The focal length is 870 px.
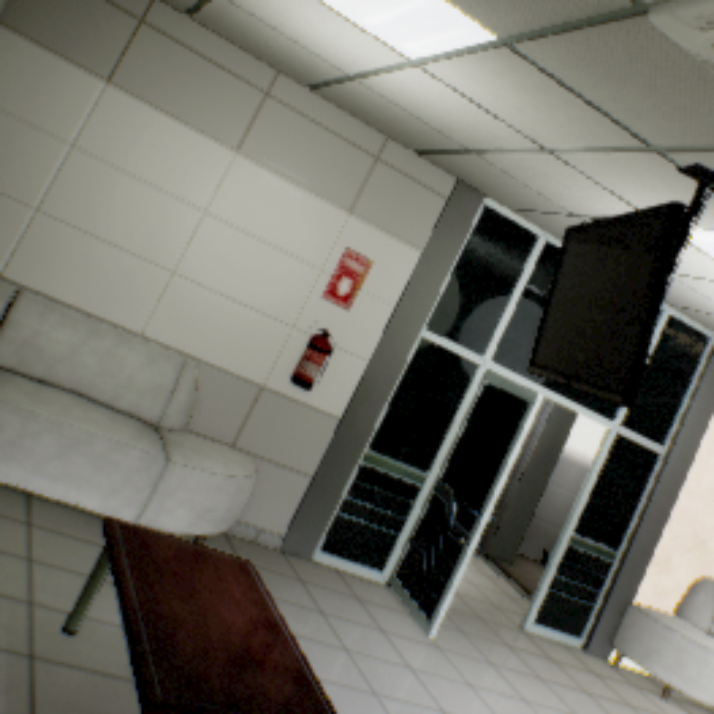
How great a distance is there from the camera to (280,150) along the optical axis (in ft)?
21.4

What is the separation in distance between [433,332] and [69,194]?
9.92 ft

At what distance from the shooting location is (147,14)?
236 inches

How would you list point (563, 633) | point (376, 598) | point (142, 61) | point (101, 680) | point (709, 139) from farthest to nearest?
1. point (563, 633)
2. point (376, 598)
3. point (142, 61)
4. point (101, 680)
5. point (709, 139)

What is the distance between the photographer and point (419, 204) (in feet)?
23.0

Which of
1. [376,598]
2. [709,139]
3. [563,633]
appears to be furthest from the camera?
[563,633]

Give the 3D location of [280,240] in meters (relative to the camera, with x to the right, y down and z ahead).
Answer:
(-0.55, -0.93, 6.69)

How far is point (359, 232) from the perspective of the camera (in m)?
6.88

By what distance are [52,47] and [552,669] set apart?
613 centimetres

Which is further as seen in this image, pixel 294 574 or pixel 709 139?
pixel 294 574

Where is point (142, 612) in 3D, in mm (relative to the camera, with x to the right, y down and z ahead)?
(-796, 945, 3632)

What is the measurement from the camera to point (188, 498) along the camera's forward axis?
5.96m

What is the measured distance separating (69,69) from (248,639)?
404 cm

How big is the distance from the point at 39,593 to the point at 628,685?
5.51 metres

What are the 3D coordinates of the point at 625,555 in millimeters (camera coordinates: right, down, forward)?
(2622, 1849, 8449)

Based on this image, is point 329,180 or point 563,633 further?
point 563,633

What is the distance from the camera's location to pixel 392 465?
745 cm

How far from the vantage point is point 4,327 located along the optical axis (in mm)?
5917

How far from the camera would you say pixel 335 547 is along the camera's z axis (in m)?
7.44

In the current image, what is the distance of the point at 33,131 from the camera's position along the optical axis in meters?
5.95

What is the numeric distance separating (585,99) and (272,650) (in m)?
2.79

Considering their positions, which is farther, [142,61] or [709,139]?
[142,61]

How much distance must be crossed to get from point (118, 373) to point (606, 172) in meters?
3.54
